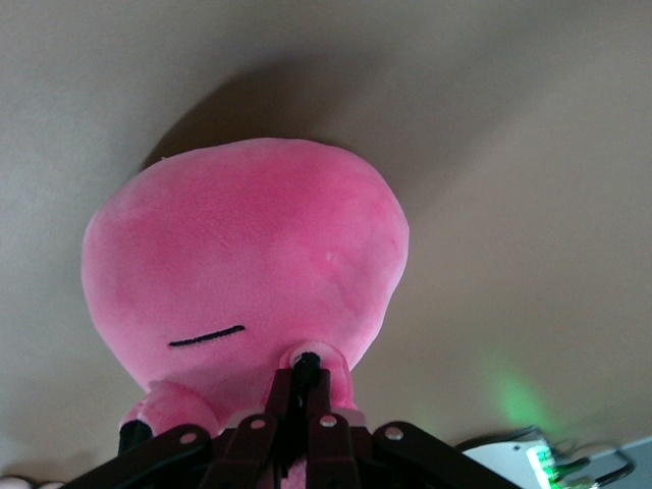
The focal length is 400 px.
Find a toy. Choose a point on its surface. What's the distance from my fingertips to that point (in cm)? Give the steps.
Where the fingertips would meet: at (302, 389), depth ≈ 16.4 cm
Toy: at (246, 255), depth ≈ 16.4 cm
Forward = object depth - fingertip depth = 16.4 - 16.4 = 0.0 cm
Right of the fingertips ≈ -2.3 cm
Down from the fingertips ≈ -5.6 cm
Straight-line distance = √(forward² + right² + down²) = √(0.0² + (-2.3)² + (-5.6)²) = 6.1 cm
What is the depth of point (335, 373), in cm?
15.3
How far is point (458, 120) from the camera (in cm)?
25.1
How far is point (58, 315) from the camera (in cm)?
33.5
